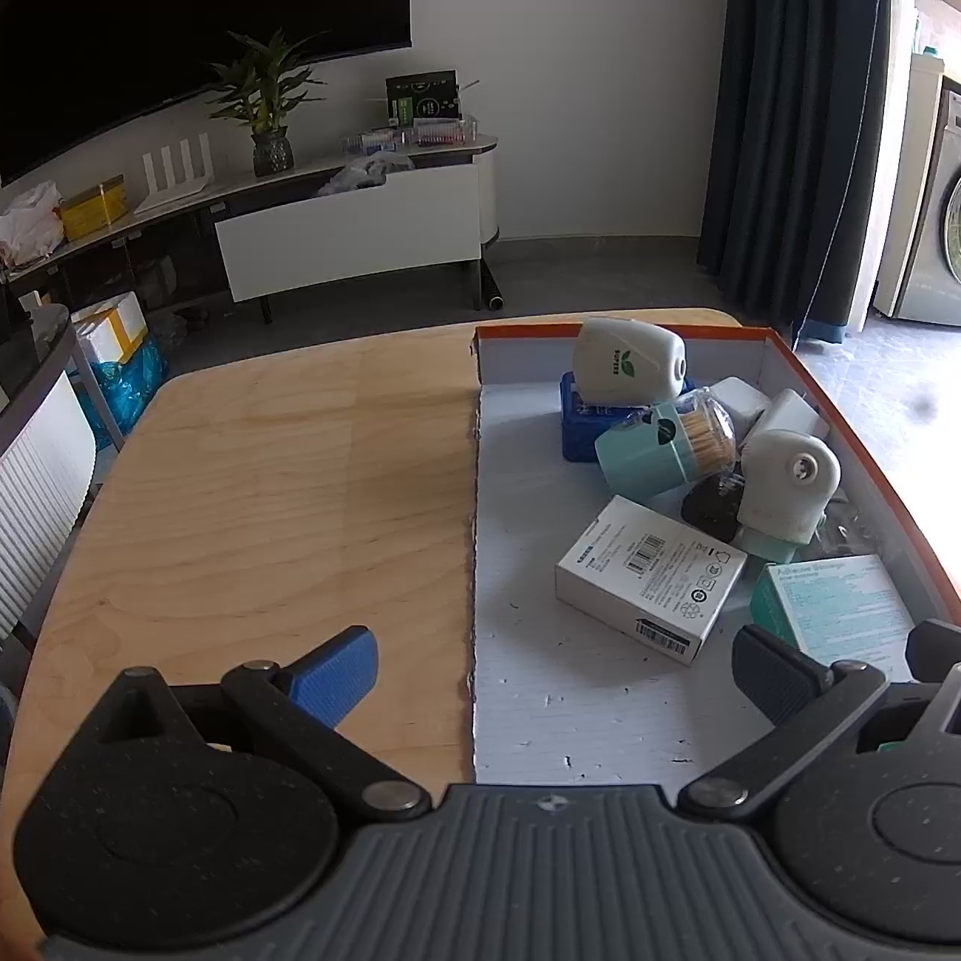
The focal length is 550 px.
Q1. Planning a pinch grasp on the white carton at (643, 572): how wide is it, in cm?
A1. 7.4 centimeters

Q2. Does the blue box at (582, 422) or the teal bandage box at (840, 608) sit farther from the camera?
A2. the blue box

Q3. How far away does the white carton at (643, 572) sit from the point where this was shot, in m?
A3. 0.249 meters

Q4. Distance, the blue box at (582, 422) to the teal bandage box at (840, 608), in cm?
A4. 17.0 centimeters

